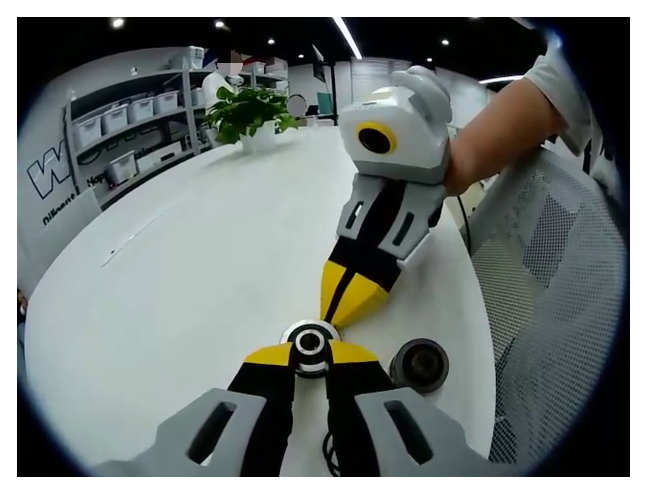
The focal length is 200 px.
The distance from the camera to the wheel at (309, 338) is 12.8 cm.
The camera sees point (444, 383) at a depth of 10.5 cm.
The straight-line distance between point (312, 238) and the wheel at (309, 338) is 14.0 cm.
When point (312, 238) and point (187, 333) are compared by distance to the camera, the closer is point (187, 333).
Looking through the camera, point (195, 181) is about 50.8 cm away.
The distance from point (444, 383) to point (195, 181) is 69.1 cm.
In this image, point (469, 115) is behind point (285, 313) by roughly 294.9 cm.
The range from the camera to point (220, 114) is 53.7 cm.
